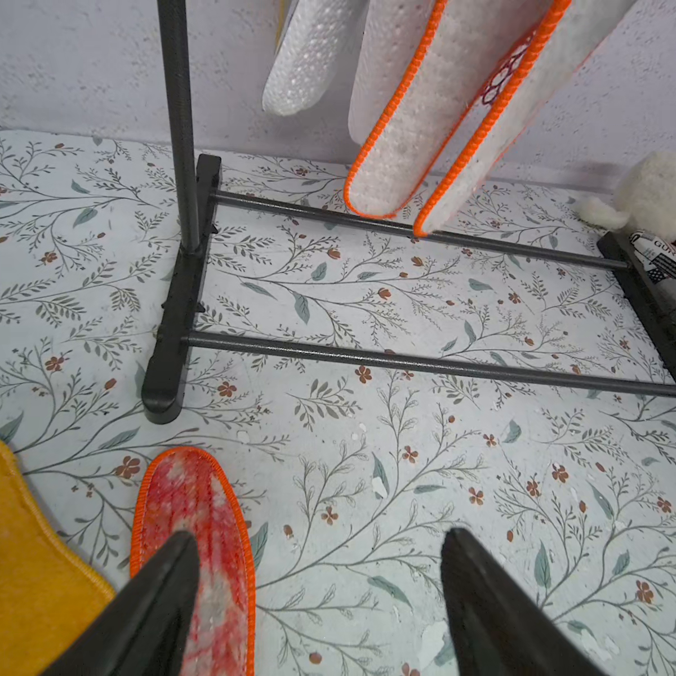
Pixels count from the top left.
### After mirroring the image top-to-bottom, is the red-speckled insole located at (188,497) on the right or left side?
left

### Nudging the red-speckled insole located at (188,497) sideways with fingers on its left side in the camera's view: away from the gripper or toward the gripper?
toward the gripper

